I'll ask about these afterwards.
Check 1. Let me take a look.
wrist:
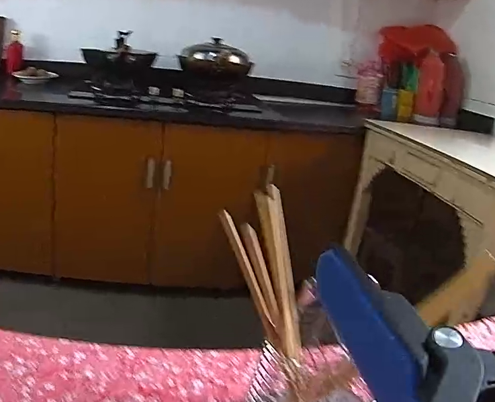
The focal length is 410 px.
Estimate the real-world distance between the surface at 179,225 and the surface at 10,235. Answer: 0.64 m.
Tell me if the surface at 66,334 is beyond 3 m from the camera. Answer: No.
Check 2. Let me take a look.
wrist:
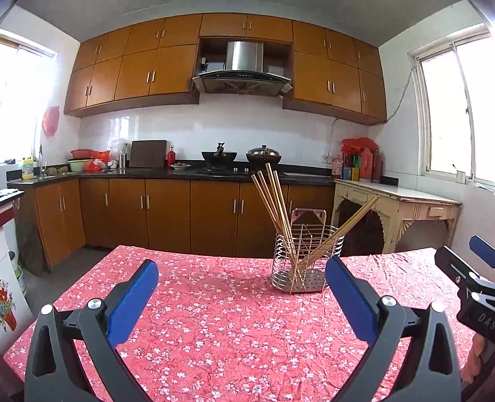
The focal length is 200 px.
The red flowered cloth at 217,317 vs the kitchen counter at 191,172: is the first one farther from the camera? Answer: No.
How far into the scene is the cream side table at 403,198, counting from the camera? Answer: 0.75 m.
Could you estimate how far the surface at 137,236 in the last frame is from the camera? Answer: 1.50 m.
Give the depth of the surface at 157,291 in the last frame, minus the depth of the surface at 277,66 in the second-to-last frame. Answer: -1.58 m.
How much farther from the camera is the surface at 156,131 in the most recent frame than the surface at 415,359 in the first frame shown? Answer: 1.79 m.
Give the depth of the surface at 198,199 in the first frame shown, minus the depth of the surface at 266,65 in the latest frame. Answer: -0.33 m.
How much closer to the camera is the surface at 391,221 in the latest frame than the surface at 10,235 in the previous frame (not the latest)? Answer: 0.55 m.
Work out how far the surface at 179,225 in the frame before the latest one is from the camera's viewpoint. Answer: 1.50 m.
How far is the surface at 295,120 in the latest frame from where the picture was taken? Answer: 1.95 m.
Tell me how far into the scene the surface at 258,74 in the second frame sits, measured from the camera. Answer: 1.42 m.
